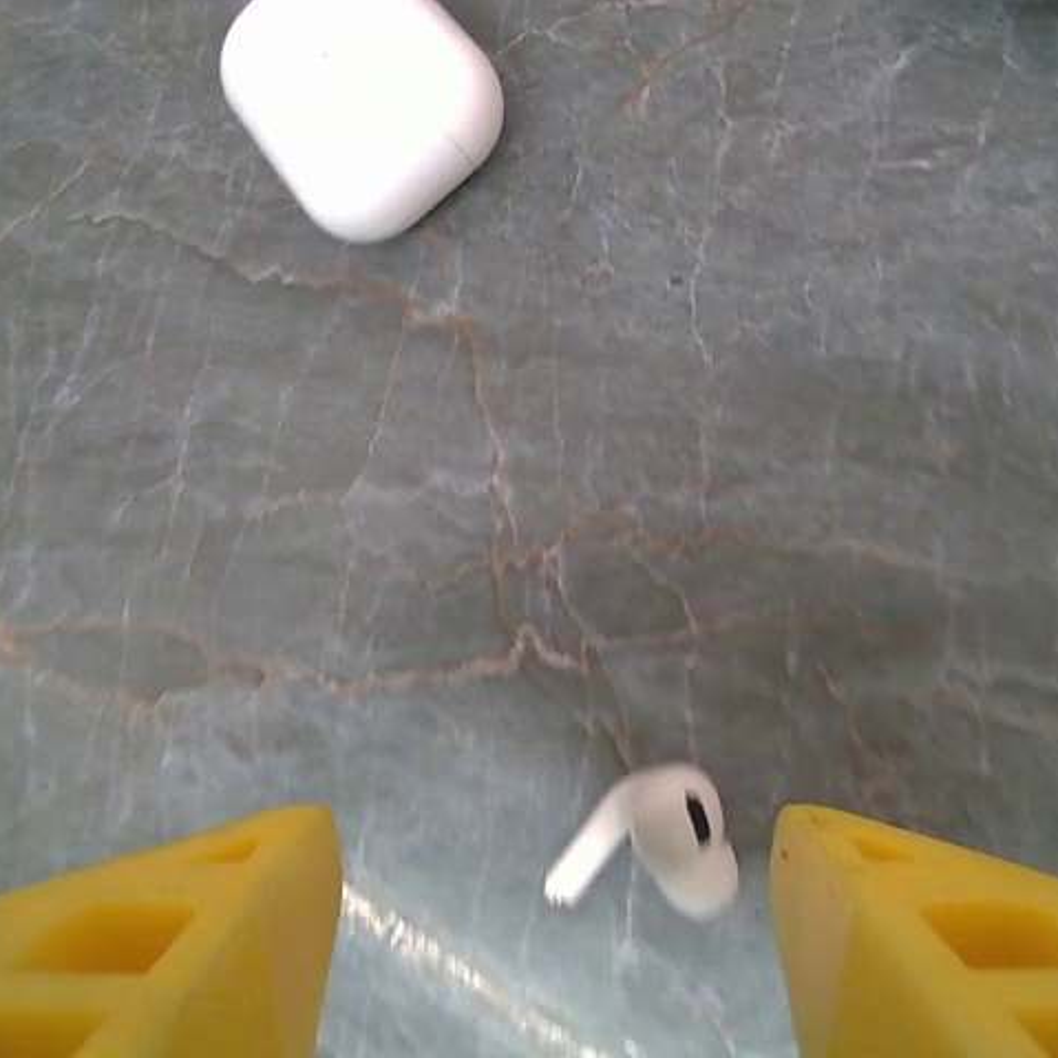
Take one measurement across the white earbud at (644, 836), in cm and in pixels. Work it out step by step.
Actual size ≈ 2.5 cm
Endpoints: (578, 830), (729, 845)
Apparent size = √((729 − 578)² + (845 − 830)²) = 152 px
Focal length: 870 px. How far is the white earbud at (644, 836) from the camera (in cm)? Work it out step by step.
Distance = focal length × actual size ÷ apparent size = 870 × 2.5 ÷ 152 = 14.3 cm
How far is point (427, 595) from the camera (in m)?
0.161
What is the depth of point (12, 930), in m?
0.065
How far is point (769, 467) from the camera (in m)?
0.145
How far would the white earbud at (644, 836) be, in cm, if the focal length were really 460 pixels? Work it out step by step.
Distance = focal length × actual size ÷ apparent size = 460 × 2.5 ÷ 152 = 7.6 cm
